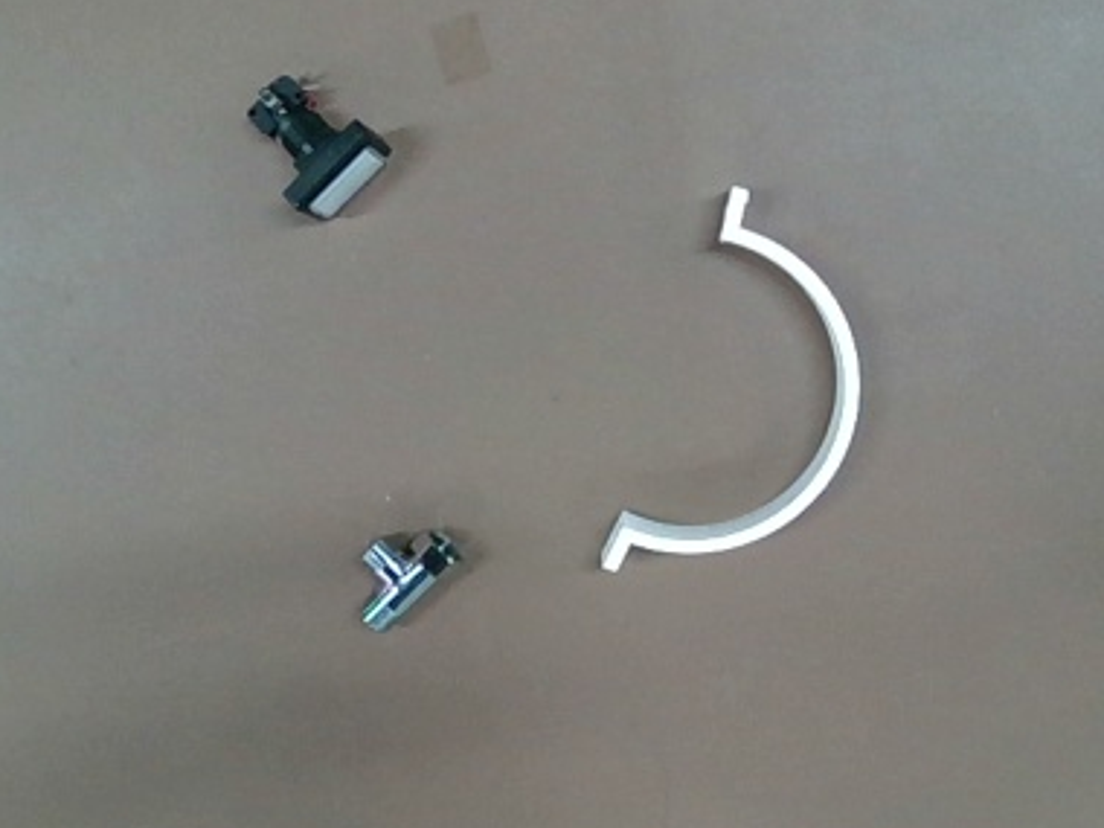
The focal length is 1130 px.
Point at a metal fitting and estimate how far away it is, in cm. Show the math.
Location: (408, 579)
Edge pixels: (372, 542), (420, 593)
Apparent size = √((420 - 372)² + (593 - 542)²) = 70 px
Real size ≈ 3.5 cm
Depth = focal length × real size / apparent size = 1130 × 3.5 / 70 = 56.5 cm
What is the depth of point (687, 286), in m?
0.550
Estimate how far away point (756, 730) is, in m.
0.585
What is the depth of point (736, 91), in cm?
53.4
